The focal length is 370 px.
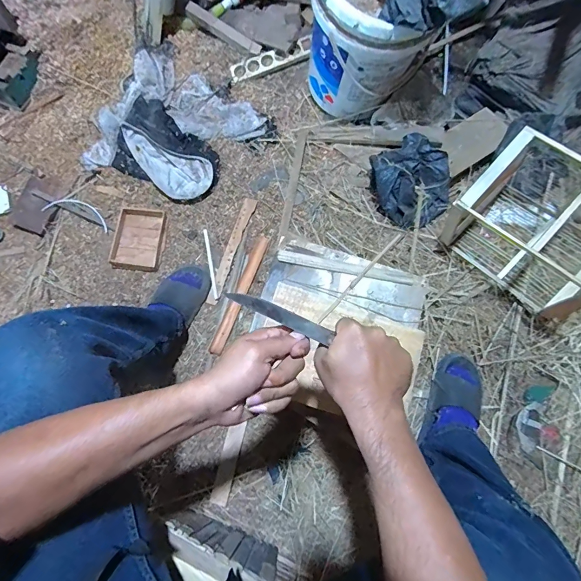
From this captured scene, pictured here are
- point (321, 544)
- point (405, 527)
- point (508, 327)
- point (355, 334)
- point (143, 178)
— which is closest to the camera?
point (405, 527)

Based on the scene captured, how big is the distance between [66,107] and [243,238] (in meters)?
0.663

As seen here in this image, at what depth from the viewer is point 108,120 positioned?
3.159 feet

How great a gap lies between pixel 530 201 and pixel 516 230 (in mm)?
88

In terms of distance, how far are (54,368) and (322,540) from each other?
2.114ft

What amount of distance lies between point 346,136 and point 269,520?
992mm

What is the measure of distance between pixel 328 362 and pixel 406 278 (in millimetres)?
414

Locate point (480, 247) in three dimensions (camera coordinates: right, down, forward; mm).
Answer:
(488, -112, 945)

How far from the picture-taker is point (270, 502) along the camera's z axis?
760 mm

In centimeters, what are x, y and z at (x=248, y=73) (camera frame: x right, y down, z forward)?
(-13.1, -67.7, 114.7)

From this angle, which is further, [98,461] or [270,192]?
[270,192]

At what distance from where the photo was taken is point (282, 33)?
3.724 ft

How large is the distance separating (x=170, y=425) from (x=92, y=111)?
1.080 metres

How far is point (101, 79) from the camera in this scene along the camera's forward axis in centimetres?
105.9

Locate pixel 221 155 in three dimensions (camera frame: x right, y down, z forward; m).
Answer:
(-0.191, -0.372, 1.012)

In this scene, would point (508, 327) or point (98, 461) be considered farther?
point (508, 327)

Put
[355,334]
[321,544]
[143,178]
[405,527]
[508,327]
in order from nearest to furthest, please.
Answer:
1. [405,527]
2. [355,334]
3. [321,544]
4. [508,327]
5. [143,178]

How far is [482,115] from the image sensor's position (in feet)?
3.413

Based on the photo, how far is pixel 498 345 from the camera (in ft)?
2.963

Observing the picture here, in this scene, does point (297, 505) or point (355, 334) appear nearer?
point (355, 334)

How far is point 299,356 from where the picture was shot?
390 millimetres

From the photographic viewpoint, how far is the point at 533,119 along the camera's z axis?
3.110 feet

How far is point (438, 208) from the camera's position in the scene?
0.991m
